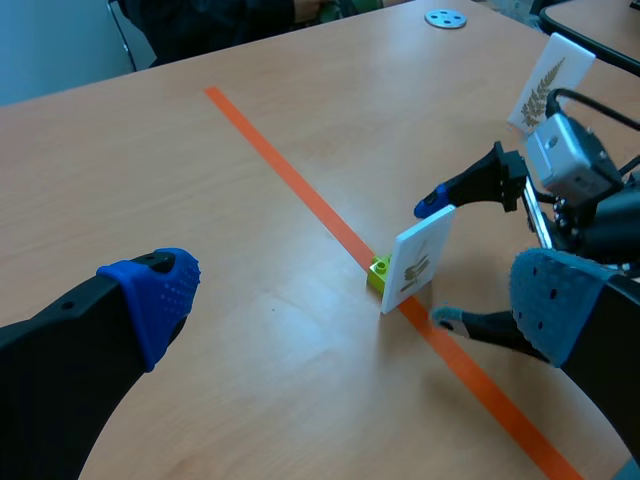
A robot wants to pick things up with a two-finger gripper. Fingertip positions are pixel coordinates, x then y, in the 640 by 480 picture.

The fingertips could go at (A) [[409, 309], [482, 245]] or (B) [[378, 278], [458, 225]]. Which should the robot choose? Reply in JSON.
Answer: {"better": "B", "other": "misses"}

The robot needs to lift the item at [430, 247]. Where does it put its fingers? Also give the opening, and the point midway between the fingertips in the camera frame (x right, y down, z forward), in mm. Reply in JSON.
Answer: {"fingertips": [[392, 230], [444, 271]], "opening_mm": 50, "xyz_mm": [70, 1, 291]}

